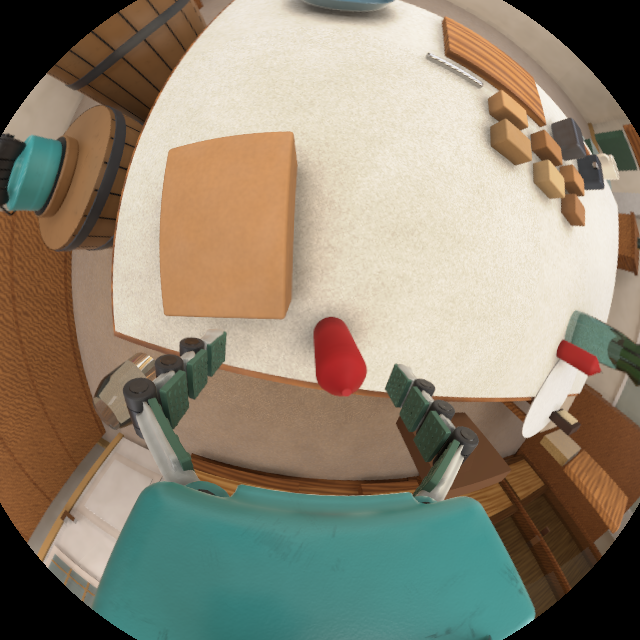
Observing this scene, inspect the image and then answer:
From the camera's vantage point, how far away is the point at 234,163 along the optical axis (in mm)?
163

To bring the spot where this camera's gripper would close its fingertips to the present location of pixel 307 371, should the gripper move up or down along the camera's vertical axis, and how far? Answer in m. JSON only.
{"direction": "down", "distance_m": 0.049}

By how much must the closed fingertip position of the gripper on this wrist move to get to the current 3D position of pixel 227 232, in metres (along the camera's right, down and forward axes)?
(-0.079, -0.111, 0.037)

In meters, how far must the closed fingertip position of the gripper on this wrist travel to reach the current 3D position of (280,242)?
0.112

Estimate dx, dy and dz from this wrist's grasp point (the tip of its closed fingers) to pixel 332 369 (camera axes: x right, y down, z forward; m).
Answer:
(0.017, 0.014, 0.044)

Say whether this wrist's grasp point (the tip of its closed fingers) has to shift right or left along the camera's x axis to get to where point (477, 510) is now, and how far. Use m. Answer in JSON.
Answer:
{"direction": "right", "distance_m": 0.045}

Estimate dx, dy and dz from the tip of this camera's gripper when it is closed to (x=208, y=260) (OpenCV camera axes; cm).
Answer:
(-10.0, -8.6, 4.3)

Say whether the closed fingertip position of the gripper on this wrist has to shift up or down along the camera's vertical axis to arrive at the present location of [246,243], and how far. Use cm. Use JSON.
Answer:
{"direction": "up", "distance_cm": 9.9}

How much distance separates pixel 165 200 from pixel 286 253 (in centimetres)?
14.6

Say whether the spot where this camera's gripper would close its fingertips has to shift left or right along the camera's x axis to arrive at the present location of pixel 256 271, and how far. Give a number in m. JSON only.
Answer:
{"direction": "left", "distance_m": 0.052}

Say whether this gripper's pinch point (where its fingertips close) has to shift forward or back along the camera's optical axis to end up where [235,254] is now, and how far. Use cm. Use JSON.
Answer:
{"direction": "forward", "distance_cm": 4.3}

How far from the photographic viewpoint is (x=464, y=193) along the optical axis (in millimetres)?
258

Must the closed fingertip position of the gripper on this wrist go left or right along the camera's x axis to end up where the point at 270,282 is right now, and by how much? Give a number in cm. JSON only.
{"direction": "left", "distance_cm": 3.9}

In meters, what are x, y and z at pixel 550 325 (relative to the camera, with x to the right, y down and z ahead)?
(0.577, 0.014, 0.340)

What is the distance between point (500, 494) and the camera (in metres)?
1.098

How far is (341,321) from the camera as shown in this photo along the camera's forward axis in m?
0.296

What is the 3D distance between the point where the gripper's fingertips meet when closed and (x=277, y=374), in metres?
0.199

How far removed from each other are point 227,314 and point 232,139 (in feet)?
0.586

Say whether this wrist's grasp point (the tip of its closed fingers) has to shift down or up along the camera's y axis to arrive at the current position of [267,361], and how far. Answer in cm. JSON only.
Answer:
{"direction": "down", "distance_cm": 3.3}

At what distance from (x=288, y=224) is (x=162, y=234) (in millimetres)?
134
